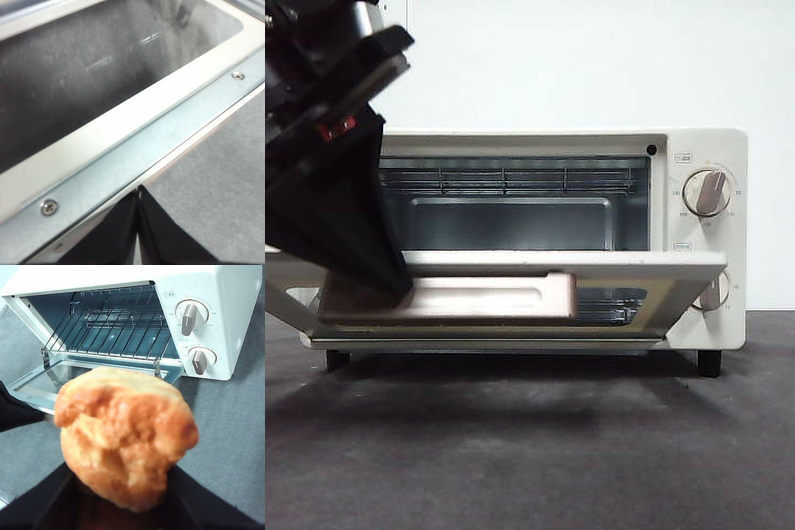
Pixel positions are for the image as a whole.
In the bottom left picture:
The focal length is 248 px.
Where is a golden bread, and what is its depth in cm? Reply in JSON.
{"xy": [123, 436], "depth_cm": 7.7}
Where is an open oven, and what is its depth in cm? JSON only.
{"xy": [222, 298], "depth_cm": 25.1}
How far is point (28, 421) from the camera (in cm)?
42.3
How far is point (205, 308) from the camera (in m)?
0.262
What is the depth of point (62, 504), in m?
0.086
